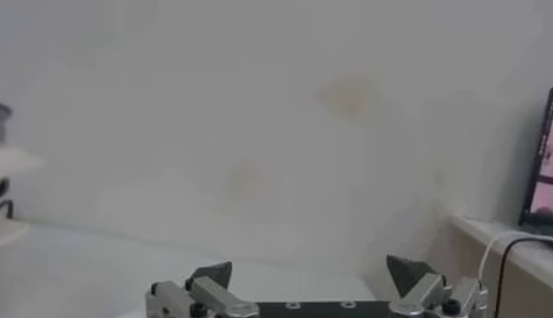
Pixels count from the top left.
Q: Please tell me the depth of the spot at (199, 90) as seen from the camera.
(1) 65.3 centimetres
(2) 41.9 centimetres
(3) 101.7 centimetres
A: 1
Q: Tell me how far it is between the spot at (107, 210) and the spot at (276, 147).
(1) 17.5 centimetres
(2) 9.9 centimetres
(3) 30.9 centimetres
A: 3
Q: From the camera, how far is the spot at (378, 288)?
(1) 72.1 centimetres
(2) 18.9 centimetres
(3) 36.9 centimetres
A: 1
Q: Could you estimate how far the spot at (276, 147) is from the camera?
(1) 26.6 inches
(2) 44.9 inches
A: 1
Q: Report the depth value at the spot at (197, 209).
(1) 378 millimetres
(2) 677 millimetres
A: 2
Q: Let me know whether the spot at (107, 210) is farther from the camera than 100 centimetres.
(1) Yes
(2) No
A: 2
